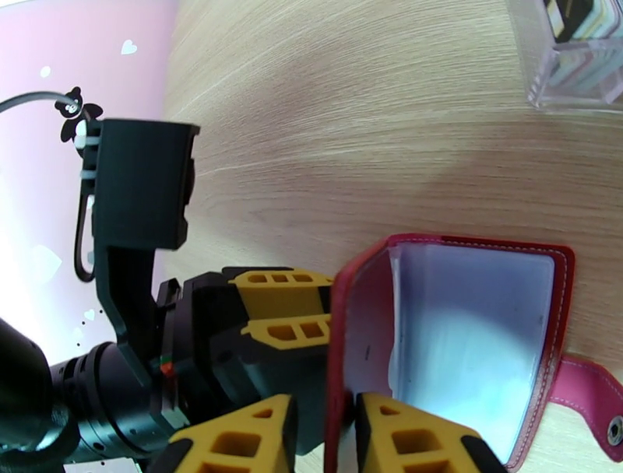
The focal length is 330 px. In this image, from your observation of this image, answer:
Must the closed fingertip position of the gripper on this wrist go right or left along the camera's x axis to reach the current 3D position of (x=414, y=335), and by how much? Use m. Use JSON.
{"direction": "right", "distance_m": 0.040}

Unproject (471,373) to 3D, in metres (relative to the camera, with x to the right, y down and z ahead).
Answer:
(0.063, 0.054, 0.120)

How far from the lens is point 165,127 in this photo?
84 mm

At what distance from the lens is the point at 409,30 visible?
0.411 ft

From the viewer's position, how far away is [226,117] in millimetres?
273

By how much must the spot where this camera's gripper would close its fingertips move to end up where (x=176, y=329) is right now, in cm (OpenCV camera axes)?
(-5.9, -1.6, 2.5)

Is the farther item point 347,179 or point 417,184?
point 347,179

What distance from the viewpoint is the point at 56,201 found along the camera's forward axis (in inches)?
16.68

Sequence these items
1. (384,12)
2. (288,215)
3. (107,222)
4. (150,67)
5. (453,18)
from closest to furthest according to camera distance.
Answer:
1. (107,222)
2. (453,18)
3. (384,12)
4. (288,215)
5. (150,67)

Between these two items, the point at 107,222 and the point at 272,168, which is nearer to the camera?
the point at 107,222

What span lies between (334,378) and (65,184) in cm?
59.6

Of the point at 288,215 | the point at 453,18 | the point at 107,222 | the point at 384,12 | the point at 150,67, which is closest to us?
the point at 107,222

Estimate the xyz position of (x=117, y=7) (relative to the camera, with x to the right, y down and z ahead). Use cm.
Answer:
(-40.2, -46.5, 39.3)

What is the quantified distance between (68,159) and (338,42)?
0.53 metres

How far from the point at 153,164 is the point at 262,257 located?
163mm

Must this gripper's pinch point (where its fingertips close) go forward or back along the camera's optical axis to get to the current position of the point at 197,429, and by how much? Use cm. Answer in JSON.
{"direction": "back", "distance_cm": 2.5}

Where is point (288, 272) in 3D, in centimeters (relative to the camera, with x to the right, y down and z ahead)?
(-1.7, 1.5, 17.1)

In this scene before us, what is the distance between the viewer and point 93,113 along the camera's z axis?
0.44 m

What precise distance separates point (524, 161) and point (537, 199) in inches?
0.58

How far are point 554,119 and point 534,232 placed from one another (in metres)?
0.04

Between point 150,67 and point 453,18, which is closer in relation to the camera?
point 453,18

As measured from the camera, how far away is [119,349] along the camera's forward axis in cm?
8.9

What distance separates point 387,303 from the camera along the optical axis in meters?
0.12

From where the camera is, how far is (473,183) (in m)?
0.12

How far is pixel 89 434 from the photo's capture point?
0.307ft

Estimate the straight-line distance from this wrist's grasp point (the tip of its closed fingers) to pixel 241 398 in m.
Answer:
0.03

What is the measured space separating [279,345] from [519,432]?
0.11m
